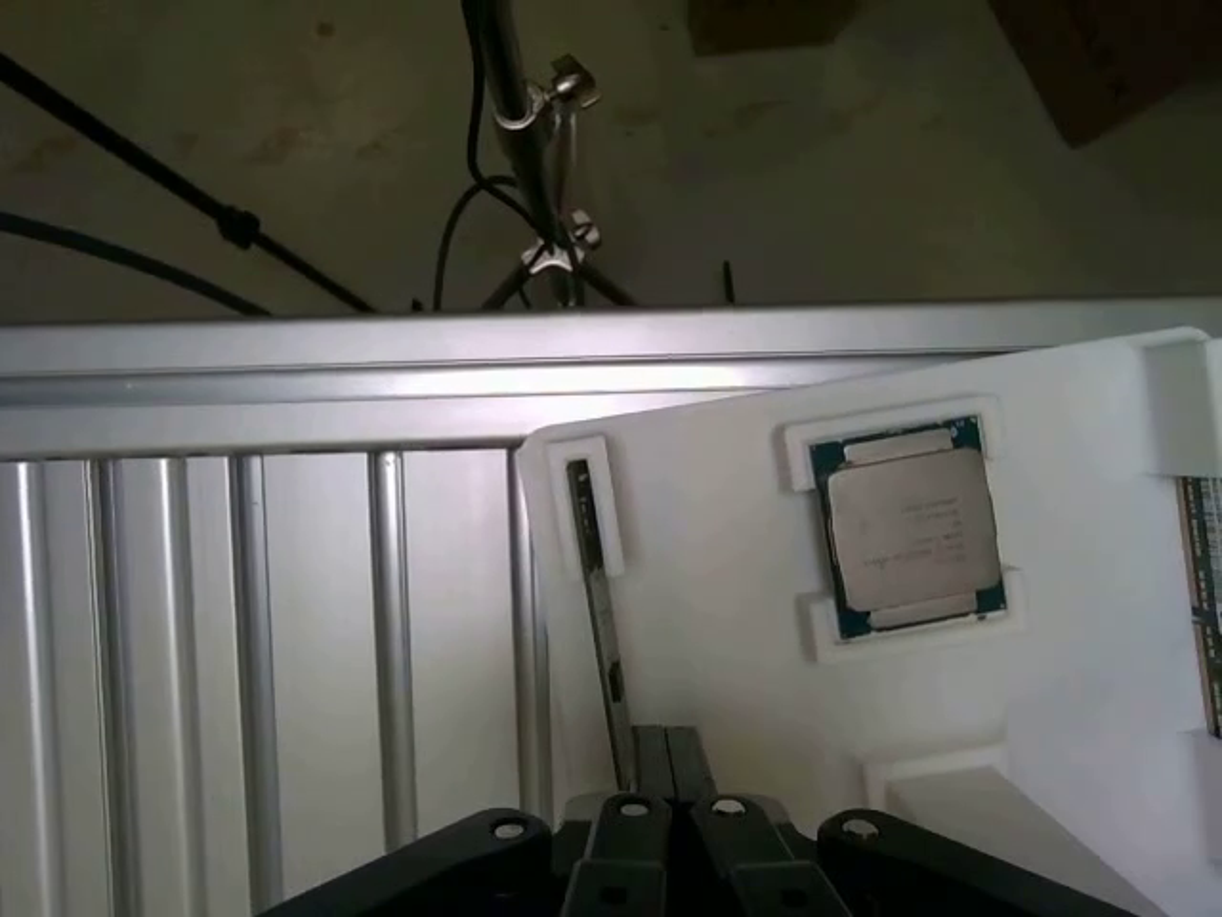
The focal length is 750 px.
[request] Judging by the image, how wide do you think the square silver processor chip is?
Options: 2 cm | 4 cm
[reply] 4 cm
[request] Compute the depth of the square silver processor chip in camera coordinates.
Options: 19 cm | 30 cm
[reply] 19 cm
